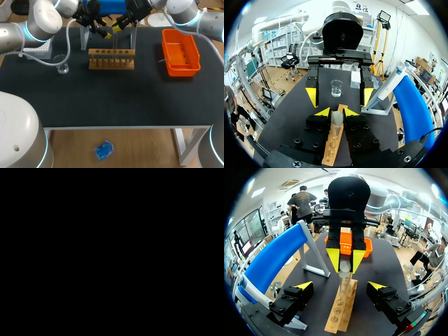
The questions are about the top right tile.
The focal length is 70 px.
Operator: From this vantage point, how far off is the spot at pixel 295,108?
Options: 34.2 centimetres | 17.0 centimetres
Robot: 34.2 centimetres
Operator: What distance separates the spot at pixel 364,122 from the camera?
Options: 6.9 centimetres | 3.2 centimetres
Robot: 6.9 centimetres
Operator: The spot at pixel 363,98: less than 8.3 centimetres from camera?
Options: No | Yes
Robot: No
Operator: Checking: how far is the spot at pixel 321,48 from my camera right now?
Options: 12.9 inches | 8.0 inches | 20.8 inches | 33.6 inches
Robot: 12.9 inches
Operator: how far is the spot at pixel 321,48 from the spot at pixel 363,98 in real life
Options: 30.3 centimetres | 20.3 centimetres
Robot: 30.3 centimetres
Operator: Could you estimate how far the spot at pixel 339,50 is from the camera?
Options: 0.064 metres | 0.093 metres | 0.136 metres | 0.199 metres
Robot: 0.136 metres
